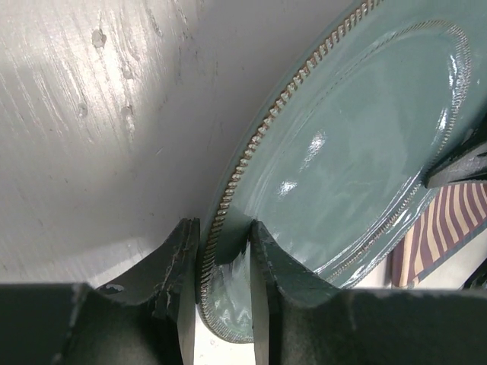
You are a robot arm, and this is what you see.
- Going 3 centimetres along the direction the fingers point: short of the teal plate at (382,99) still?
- yes
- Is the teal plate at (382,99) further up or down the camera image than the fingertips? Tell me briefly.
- In the camera image, the teal plate at (382,99) appears further up.
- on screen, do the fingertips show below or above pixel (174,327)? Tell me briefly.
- The fingertips appear above pixel (174,327) in the picture.
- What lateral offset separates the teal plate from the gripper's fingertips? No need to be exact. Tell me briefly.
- Looks like 8 centimetres right.
